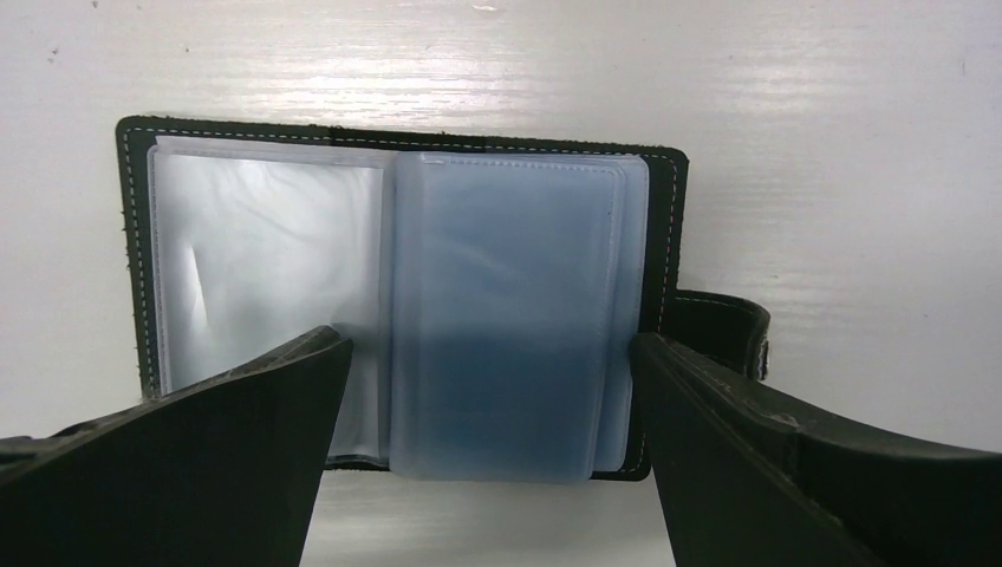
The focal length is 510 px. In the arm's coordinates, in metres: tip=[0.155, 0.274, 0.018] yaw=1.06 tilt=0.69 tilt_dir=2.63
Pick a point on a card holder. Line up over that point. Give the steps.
Card holder: pixel (280, 213)
Going straight down, the gripper lands at: (488, 343)
Error right in the picture ~ -0.058 m
Error up in the picture ~ 0.038 m
Picture right, in the arm's axes = (cos(yaw), sin(yaw)) = (cos(1.06), sin(1.06)) = (0.489, 0.872)
Picture up, in the arm's axes = (-sin(yaw), cos(yaw)) = (-0.872, 0.489)
Move = error right * picture right + error up * picture up = -0.058 * (0.489, 0.872) + 0.038 * (-0.872, 0.489) = (-0.061, -0.032) m
Goal = tip + move = (0.155, 0.274) + (-0.061, -0.032) = (0.094, 0.242) m
Distance to move = sqrt((-0.061)**2 + (-0.032)**2) = 0.069 m
Lined up before the move (within 0.02 m)? 0.069 >= 0.02, so no
